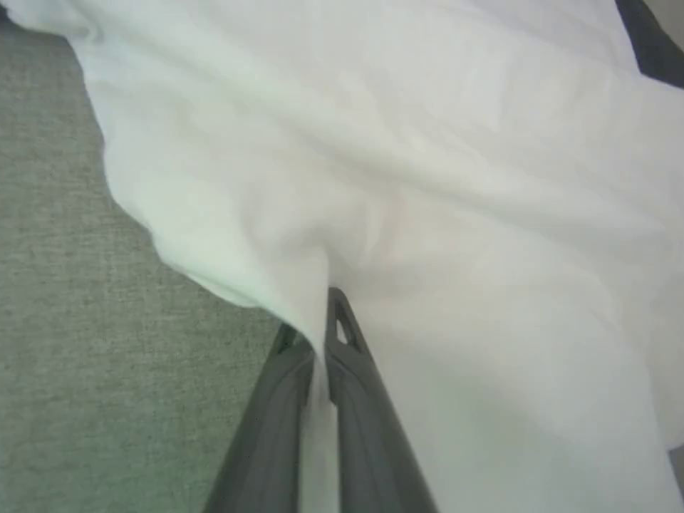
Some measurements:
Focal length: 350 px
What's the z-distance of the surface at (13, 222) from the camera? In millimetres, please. It's roughly 94 millimetres from the lens.
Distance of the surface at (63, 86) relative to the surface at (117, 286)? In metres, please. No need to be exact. They're about 0.07 metres apart.
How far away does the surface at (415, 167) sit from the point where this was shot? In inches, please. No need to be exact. Its depth is about 5 inches.
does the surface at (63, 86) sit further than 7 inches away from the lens no
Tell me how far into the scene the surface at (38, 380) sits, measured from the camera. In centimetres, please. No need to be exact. Its depth is about 9 centimetres.
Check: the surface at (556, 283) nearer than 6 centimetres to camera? no
